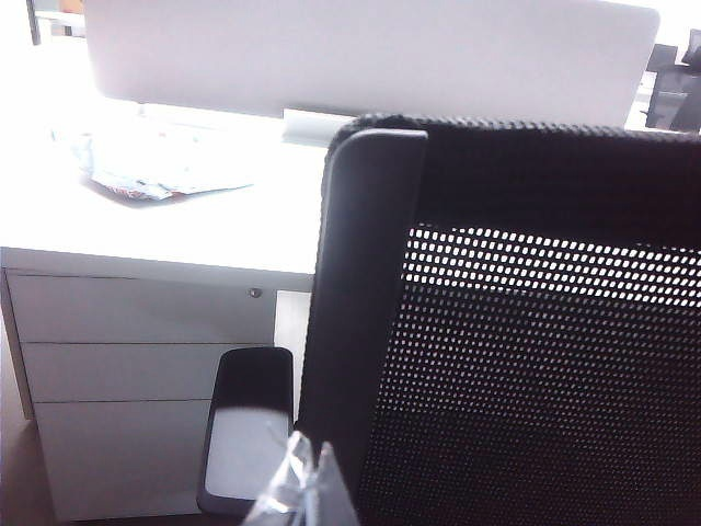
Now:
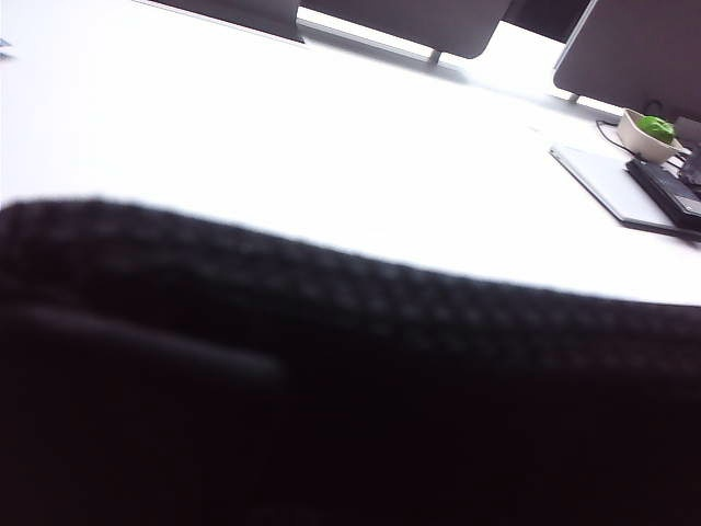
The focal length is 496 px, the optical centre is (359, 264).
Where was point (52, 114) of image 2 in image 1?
[268, 206]
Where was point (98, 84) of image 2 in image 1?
[291, 191]
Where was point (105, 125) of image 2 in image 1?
[298, 210]
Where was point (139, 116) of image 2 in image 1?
[318, 204]
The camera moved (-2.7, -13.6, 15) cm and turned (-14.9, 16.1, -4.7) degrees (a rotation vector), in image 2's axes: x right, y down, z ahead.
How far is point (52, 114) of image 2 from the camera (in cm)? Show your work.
Match in image 1: (268, 206)
Lens distortion: small
With the camera's turn undone = (268, 206) rotated by (14.9, -16.1, 4.7) degrees = (110, 38)
Shift in y = 38 - 114 = -76 px
Pixels from centre = 38 - 264 = -226 px
Depth = (focal length * move down - pixels from centre * move ahead) / shift = (496 * (-13.6) - (-226) * 15) / (-76) = (-6745.6 - (-3390)) / (-76) = -3355.6 / (-76) = 44.2 cm
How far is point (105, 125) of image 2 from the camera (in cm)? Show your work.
Match in image 1: (298, 210)
Lens distortion: small
With the camera's turn undone = (298, 210) rotated by (14.9, -16.1, 4.7) degrees = (148, 49)
Shift in y = 49 - 125 = -76 px
Pixels from centre = 49 - 264 = -215 px
Depth = (focal length * move down - pixels from centre * move ahead) / shift = (496 * (-13.6) - (-215) * 15) / (-76) = (-6745.6 - (-3225)) / (-76) = -3520.6 / (-76) = 46.3 cm
